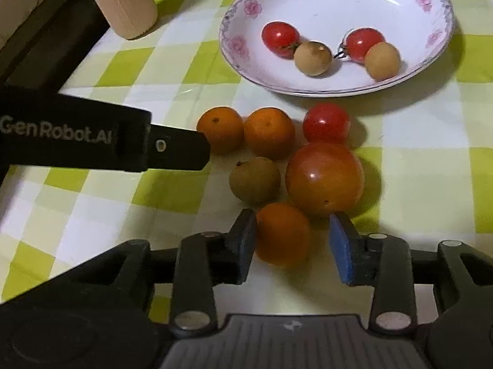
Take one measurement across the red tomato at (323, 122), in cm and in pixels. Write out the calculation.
Physical size ≈ 2.7 cm
Edge pixels: (303, 121), (350, 124)
Size in pixels = √((350 − 303)² + (124 − 121)²) = 47 px
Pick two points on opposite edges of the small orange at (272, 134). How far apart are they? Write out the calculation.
Physical size ≈ 3.1 cm
Edge pixels: (245, 134), (294, 134)
Size in pixels = 294 − 245 = 49 px
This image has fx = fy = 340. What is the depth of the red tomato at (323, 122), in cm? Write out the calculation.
Depth = focal length × physical size ÷ size in pixels = 340 × 2.7 ÷ 47 = 19.5 cm
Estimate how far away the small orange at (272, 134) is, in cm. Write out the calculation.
Depth = focal length × physical size ÷ size in pixels = 340 × 3.1 ÷ 49 = 21.5 cm
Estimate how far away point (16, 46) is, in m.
0.28
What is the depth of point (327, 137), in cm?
19.4
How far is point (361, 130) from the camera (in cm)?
21.9
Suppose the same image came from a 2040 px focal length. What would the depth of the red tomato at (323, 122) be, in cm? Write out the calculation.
Depth = focal length × physical size ÷ size in pixels = 2040 × 2.7 ÷ 47 = 117.2 cm
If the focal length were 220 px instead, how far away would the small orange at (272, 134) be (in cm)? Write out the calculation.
Depth = focal length × physical size ÷ size in pixels = 220 × 3.1 ÷ 49 = 13.9 cm
